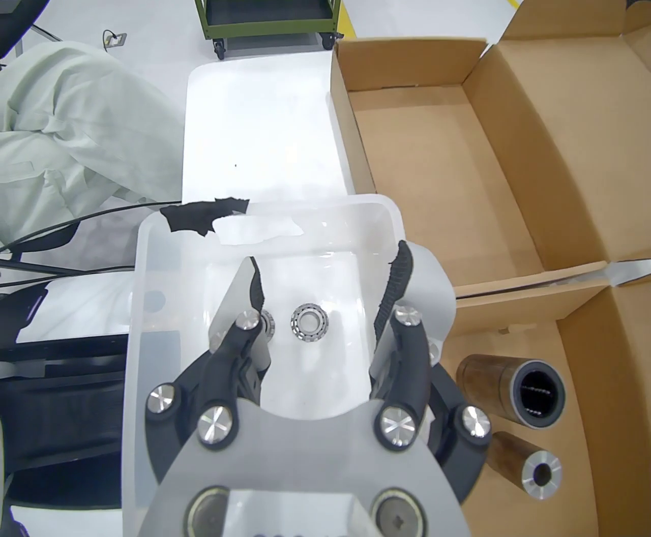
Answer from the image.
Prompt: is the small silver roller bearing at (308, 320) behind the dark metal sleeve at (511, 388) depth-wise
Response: yes

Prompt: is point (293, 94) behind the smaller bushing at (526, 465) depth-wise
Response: yes

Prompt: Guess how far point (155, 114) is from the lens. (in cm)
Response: Its depth is about 42.6 cm.

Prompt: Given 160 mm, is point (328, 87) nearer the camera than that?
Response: no

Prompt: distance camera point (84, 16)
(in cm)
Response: Approximately 129.8 cm.

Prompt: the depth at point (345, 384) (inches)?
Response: 9.3 in or so.

